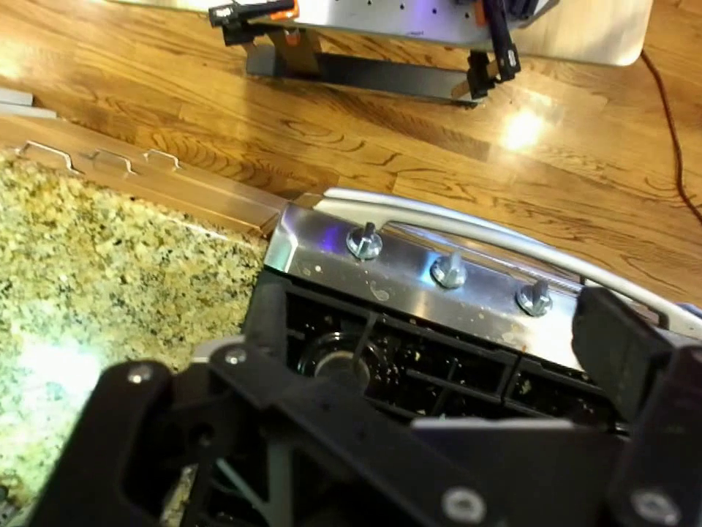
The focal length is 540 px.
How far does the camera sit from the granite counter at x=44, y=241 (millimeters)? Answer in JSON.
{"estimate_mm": 748}
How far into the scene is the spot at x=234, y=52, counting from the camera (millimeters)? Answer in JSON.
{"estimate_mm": 1666}
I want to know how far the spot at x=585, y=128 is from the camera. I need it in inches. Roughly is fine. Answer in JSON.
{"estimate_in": 67}
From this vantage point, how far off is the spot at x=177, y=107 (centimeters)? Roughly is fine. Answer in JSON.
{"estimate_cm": 170}
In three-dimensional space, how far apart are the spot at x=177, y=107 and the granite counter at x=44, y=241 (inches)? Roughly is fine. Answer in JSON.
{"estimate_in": 42}
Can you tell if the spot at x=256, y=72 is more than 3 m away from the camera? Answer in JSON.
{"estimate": false}
